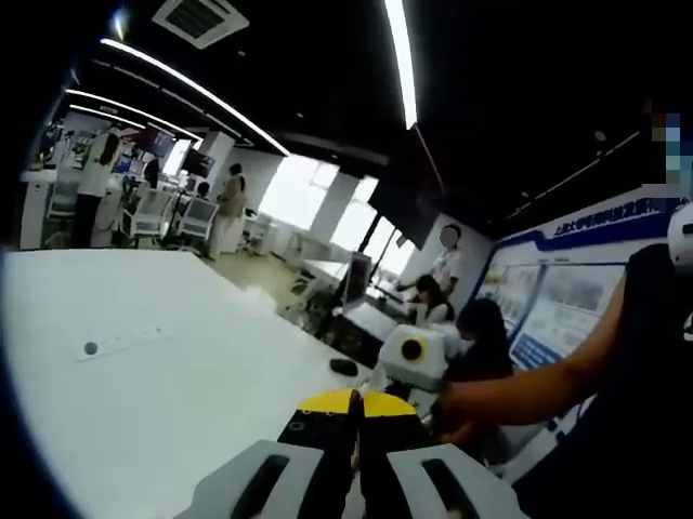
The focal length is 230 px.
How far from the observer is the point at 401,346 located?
0.765 feet

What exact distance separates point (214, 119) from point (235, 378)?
5798 millimetres

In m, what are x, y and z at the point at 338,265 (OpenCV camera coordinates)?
(-0.258, -0.224, 2.979)

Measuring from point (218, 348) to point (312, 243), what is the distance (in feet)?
13.650

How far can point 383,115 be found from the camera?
2.549 meters

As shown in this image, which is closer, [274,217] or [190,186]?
[190,186]

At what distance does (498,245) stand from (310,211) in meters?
3.989

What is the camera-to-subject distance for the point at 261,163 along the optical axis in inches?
197.48

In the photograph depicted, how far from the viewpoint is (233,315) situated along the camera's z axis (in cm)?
68.4

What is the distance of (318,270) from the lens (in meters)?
2.215

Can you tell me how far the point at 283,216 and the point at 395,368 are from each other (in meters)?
5.305

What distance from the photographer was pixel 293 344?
2.343ft

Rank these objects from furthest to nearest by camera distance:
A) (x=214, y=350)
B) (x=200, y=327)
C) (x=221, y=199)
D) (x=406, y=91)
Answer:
1. (x=221, y=199)
2. (x=406, y=91)
3. (x=200, y=327)
4. (x=214, y=350)

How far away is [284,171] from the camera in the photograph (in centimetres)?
493.7

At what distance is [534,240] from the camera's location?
2.363 m

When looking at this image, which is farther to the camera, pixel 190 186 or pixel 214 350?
pixel 190 186

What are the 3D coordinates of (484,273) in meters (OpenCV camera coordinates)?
(2.350, -0.181, 3.815)

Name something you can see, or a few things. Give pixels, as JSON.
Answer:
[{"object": "big white table", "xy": [162, 400]}]
